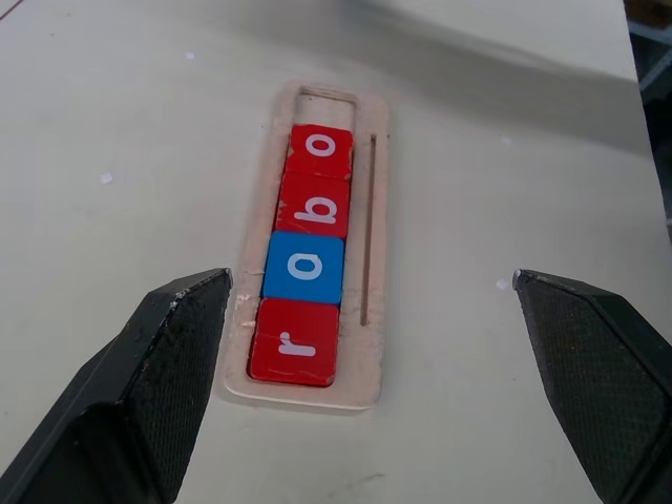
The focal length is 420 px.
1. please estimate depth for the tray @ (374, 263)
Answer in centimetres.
I'd say 17.3cm.
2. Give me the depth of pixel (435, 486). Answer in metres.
It's about 0.140m away.
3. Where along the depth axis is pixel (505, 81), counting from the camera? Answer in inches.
Somewhere near 9.8in.
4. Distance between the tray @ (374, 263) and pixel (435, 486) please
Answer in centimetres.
Straight line: 8.4cm.
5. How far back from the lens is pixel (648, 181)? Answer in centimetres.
The depth is 22.3cm.
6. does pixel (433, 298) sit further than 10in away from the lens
No.
